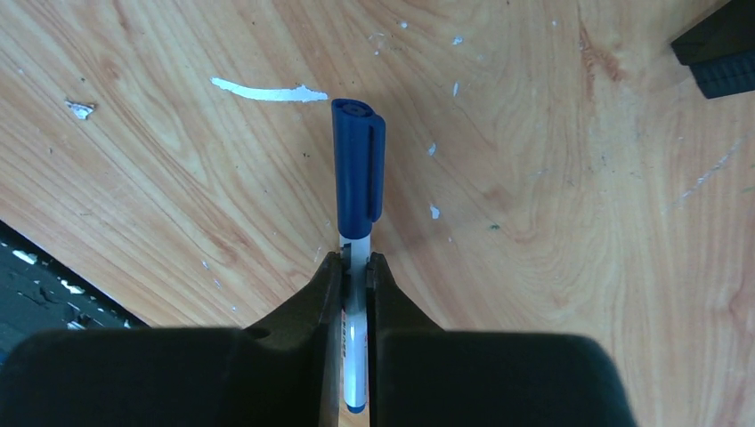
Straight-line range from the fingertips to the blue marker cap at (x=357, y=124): 6.6 centimetres.
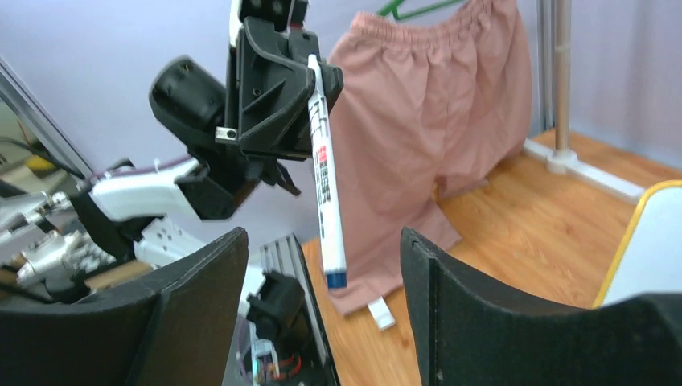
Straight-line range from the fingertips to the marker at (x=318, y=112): 6.5 centimetres.
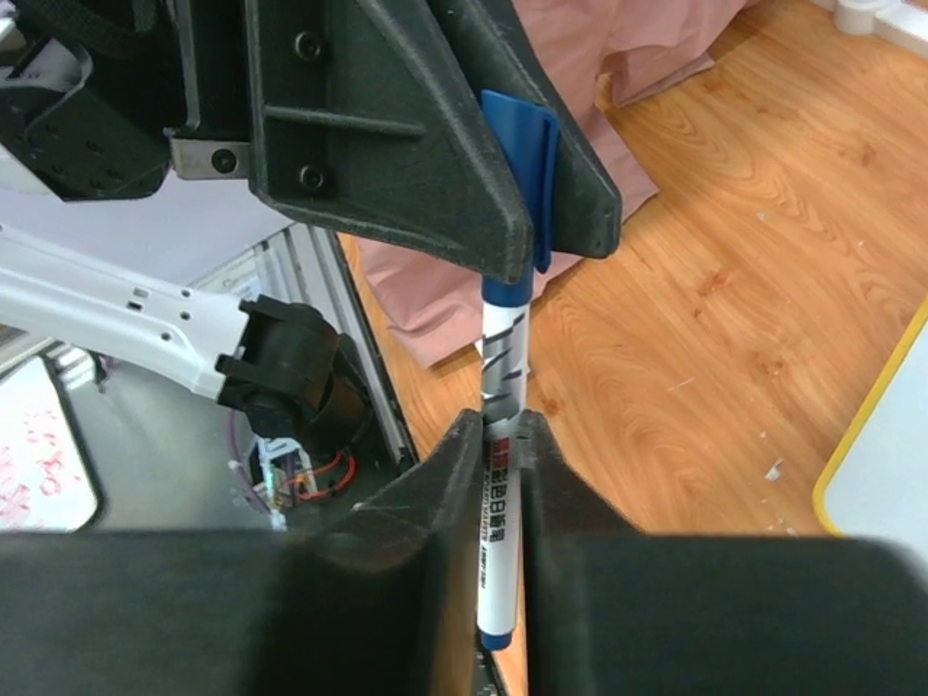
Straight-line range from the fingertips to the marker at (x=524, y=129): 6.9 centimetres.
